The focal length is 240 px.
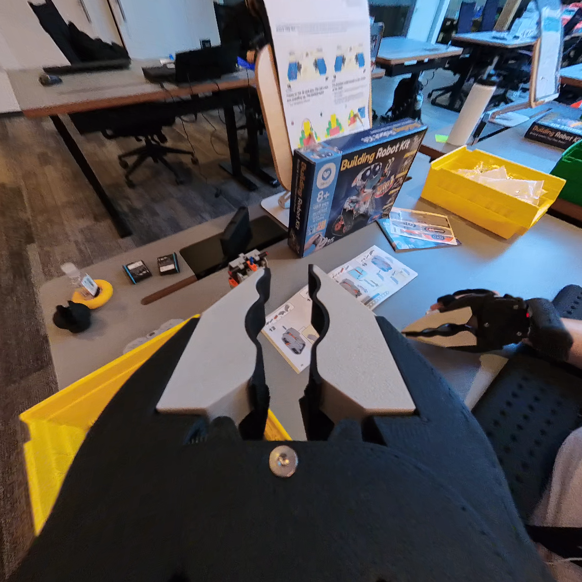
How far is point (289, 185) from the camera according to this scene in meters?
0.511

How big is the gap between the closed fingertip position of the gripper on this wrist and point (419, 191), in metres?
0.828

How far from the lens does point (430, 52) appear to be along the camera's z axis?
7.529 ft

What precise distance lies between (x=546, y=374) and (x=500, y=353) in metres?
0.061

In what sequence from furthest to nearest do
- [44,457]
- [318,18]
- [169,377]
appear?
[318,18], [44,457], [169,377]

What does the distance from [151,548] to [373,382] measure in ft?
0.188

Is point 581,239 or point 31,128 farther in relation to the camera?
point 31,128

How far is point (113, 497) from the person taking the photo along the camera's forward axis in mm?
45

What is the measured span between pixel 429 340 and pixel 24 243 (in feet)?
7.619

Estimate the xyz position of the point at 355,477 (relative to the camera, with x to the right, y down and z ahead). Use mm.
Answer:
(13, 37, 48)

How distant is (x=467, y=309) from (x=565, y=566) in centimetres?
28.5

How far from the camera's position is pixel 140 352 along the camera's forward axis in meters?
0.322

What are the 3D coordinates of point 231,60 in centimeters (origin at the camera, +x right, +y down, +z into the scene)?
(-33.3, -128.5, 135.9)

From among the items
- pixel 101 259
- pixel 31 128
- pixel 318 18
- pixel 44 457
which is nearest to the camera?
pixel 44 457

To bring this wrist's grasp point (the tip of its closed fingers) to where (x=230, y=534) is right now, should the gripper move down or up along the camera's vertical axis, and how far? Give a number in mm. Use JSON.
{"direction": "down", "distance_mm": 55}

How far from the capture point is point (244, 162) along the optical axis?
2.355 m

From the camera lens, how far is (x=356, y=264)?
0.571m

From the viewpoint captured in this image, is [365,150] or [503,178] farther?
[503,178]

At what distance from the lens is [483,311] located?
0.356m

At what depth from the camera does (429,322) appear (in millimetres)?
383

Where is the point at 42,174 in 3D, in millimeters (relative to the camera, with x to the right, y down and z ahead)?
(-2158, -1009, 2119)

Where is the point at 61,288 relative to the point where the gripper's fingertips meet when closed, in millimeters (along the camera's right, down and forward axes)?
(-467, 8, 344)

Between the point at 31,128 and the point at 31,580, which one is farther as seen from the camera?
the point at 31,128

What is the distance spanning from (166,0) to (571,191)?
4.648m

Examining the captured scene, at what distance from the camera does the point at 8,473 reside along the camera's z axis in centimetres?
86.7

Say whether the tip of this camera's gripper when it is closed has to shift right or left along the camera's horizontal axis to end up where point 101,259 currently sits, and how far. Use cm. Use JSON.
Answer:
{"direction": "left", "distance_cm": 118.1}

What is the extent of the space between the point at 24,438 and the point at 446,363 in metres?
1.455
